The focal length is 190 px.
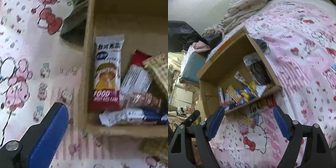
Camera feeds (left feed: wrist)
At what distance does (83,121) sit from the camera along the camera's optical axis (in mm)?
167

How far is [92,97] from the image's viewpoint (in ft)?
0.822

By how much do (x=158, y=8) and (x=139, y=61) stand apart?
88 millimetres

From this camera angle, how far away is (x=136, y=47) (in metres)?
0.274

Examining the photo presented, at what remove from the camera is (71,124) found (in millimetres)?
256

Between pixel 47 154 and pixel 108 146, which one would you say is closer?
pixel 47 154

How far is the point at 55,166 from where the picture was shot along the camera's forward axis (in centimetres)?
23.0

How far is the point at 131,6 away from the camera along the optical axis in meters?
0.264

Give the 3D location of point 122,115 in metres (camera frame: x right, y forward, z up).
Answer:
(0.045, 0.233, -0.039)

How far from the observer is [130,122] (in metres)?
0.230

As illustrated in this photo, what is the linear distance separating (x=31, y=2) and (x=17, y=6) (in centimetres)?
2.9

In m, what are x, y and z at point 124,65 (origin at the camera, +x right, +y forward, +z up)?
(0.057, 0.269, 0.026)

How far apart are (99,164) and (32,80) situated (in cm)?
14.8

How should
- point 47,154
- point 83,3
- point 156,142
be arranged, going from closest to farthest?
point 47,154 → point 156,142 → point 83,3

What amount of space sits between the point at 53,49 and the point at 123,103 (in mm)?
139

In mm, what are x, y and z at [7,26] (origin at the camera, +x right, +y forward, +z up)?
(-143, 324, 95)

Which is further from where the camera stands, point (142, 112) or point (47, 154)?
point (142, 112)

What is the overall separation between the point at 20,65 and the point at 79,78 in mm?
95

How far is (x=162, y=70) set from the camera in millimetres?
246

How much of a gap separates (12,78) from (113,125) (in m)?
0.162

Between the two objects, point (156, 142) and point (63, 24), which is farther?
point (63, 24)

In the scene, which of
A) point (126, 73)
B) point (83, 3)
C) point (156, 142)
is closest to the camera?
point (156, 142)

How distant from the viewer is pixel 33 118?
0.254m
